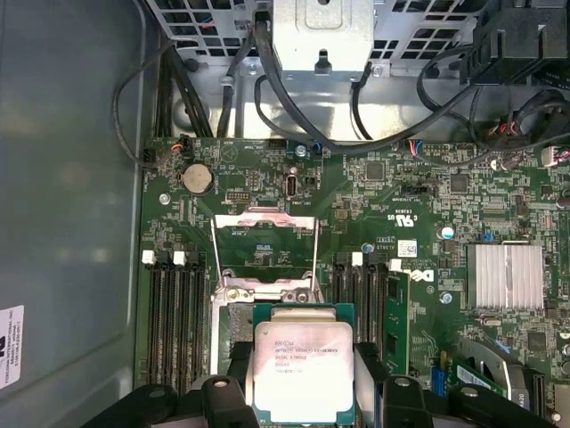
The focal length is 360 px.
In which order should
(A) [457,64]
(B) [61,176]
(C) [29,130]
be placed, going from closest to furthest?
(C) [29,130] → (B) [61,176] → (A) [457,64]

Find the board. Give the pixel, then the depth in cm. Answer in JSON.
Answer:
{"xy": [401, 177], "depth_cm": 24.5}

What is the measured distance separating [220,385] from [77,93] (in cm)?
15.8

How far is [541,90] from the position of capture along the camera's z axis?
0.237m

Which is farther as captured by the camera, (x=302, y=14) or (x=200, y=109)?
(x=200, y=109)

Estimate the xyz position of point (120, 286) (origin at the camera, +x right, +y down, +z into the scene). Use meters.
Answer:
(-0.104, 0.044, 0.225)

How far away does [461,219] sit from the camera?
0.242 metres

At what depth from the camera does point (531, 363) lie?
0.768 ft

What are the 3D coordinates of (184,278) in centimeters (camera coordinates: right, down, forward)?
(-6.6, 4.1, 24.0)

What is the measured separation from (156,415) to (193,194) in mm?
169

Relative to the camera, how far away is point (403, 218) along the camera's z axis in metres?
0.243

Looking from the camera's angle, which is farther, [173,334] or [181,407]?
[173,334]

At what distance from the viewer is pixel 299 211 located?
24.4 cm

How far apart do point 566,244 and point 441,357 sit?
116 millimetres

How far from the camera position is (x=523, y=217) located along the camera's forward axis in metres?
0.241

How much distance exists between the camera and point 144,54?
0.247 metres

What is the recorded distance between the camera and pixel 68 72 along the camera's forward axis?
16.9 cm

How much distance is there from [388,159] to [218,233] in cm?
12.8
